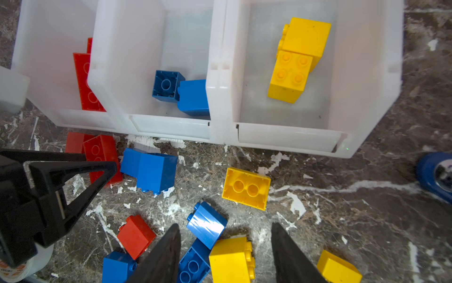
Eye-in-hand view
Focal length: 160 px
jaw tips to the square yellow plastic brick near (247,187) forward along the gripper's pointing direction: 0.071 meters
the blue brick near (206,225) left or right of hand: left
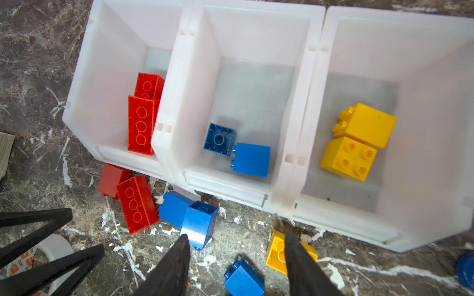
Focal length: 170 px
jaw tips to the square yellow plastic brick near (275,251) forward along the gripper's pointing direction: 0.055 meters
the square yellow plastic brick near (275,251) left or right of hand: right
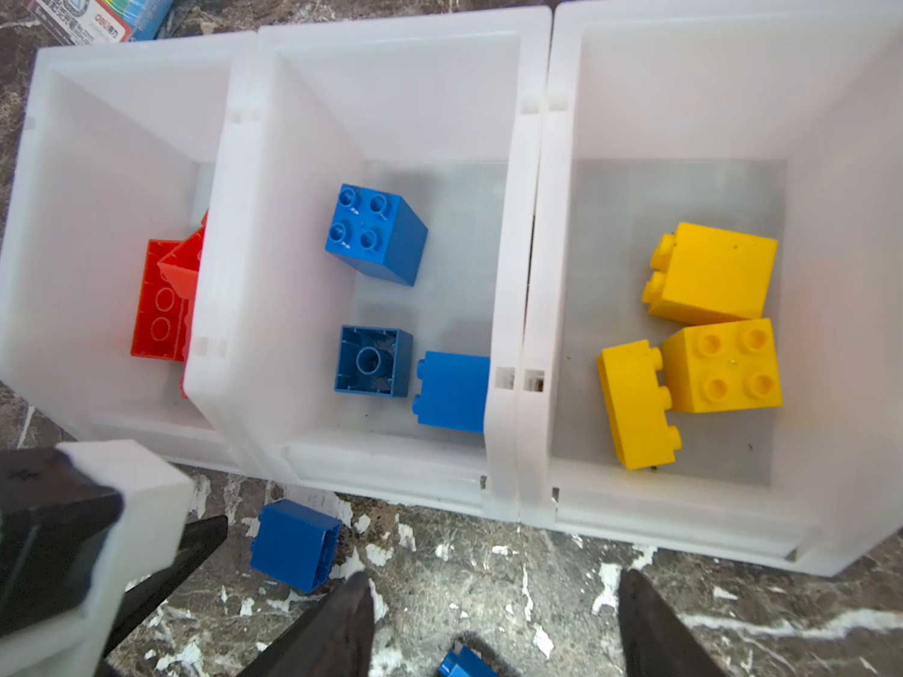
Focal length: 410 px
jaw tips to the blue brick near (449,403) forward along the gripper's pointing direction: 0.094 meters
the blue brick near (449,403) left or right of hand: left
